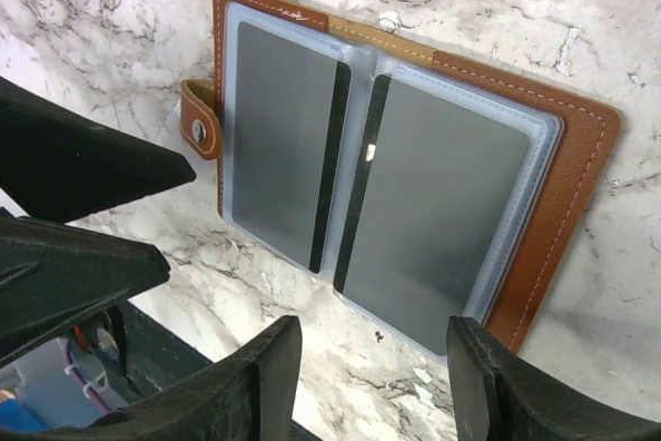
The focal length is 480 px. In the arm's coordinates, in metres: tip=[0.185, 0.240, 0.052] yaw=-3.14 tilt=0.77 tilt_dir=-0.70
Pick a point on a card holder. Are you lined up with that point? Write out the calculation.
Card holder: pixel (412, 162)
Spot straight below the gripper: (424, 292)
Offset right in the picture ~ -0.005 m
Offset up in the picture ~ 0.045 m
Picture right, in the arm's axes = (cos(yaw), sin(yaw)) = (cos(-3.14), sin(-3.14)) = (-1.000, -0.002)
Picture up, in the arm's axes = (-sin(yaw), cos(yaw)) = (0.002, -1.000)
Move = offset right * picture right + offset up * picture up = -0.005 * (-1.000, -0.002) + 0.045 * (0.002, -1.000) = (0.005, -0.045) m
New position = tip + move = (0.185, 0.240) + (0.005, -0.045) = (0.190, 0.195) m
Length of the move = sqrt(0.005**2 + (-0.045)**2) = 0.045 m
Lined up (within 0.02 m)? 0.045 >= 0.02, so no
